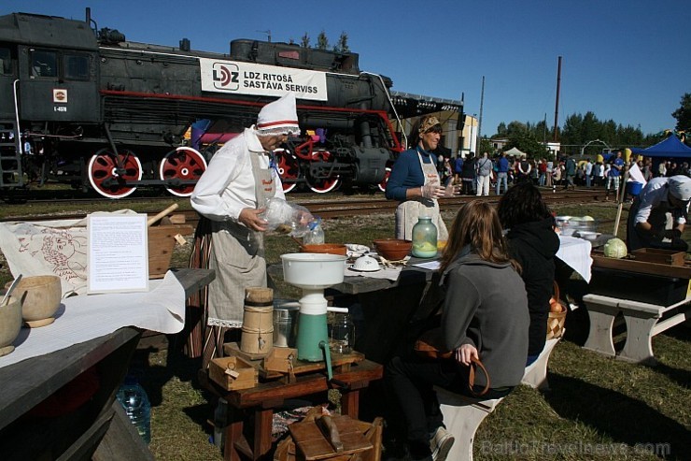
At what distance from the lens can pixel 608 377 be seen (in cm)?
483

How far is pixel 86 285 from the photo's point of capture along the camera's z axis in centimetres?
265

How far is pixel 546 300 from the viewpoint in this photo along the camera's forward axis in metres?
3.64

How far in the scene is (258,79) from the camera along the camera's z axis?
16.1m

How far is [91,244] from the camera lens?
266 centimetres

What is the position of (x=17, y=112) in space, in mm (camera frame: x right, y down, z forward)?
(-6795, -2436, 12734)

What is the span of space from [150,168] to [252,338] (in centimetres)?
1297

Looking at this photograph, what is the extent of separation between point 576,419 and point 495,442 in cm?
72

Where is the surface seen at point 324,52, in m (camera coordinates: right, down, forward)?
(-0.64, -5.36, 18.59)

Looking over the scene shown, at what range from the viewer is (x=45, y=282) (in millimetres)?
2186

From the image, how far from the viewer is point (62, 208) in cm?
1172

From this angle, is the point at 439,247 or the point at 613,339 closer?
the point at 439,247

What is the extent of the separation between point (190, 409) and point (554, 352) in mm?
3135

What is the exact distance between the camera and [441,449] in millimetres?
3154

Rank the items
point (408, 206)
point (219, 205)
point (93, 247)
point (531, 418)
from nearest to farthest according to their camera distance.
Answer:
1. point (93, 247)
2. point (219, 205)
3. point (531, 418)
4. point (408, 206)

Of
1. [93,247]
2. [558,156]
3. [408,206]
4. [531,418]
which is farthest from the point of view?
[558,156]

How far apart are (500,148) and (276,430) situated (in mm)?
66952

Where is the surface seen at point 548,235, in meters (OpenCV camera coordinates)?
(1.26, 0.03, 3.81)

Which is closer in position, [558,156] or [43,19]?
[43,19]

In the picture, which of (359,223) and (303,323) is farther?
(359,223)

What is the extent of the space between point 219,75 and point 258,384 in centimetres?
1383

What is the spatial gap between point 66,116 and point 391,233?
7.88 meters

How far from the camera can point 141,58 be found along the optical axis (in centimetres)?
1462
